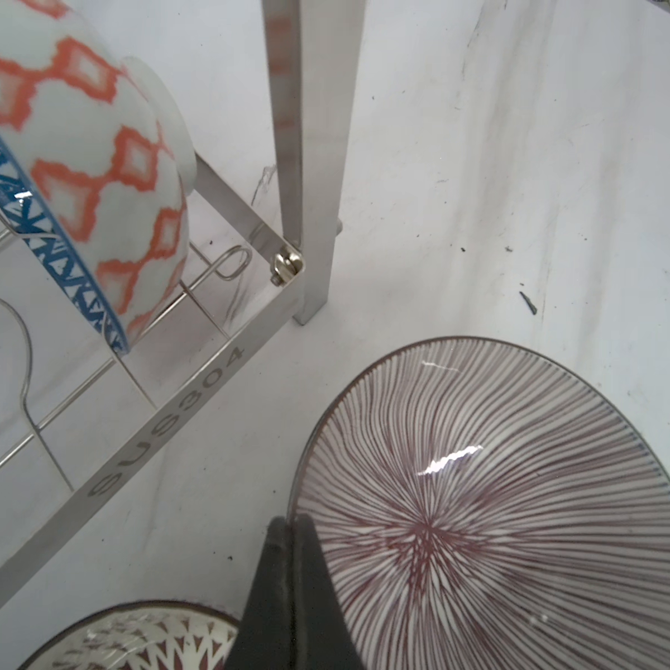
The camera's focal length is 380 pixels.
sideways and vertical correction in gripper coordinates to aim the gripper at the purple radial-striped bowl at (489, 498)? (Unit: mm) right 74 mm, down 29 mm
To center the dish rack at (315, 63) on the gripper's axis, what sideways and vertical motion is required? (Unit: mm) right 5 mm, up 98 mm
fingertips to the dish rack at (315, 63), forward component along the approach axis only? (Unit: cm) 2.7 cm
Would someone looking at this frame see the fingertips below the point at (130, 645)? no
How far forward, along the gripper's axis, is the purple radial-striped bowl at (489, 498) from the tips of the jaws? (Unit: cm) 3.5 cm
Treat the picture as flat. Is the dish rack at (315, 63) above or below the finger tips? above
